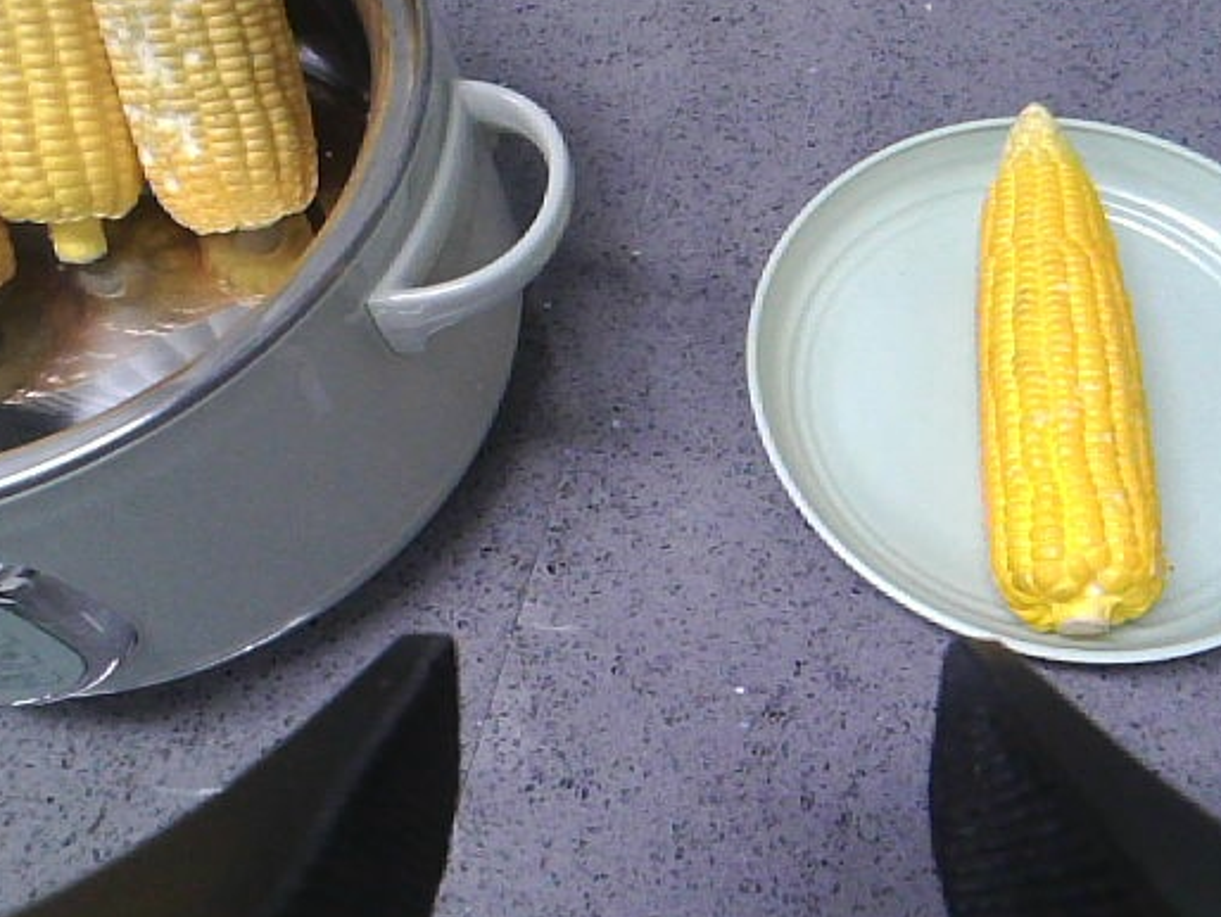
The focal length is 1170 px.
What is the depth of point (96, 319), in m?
0.377
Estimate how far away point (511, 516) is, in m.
0.384
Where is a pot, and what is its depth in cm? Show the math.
Position in the image: (138, 538)
Edge pixels: (46, 702), (448, 48)
Apparent span = √((448 − 46)² + (702 − 48)²) = 768 px
Actual span ≈ 19.5 cm
Distance = focal length × actual span / apparent span = 1170 × 19.5 / 768 = 29.7 cm
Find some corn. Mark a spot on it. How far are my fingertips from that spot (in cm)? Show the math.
Where the fingertips would meet: pixel (711, 720), depth ≈ 12.0 cm
Corn: pixel (1067, 454), depth ≈ 32.9 cm
Ahead = object depth − fingertip depth = 32.9 − 12.0 = 20.9 cm
Right of the fingertips ≈ 9.9 cm
Down from the fingertips ≈ -2.2 cm
Distance = √(ahead² + right² + down²) = √(20.9² + 9.9² + (-2.2)²) = 23.2 cm
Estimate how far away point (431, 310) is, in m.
0.278
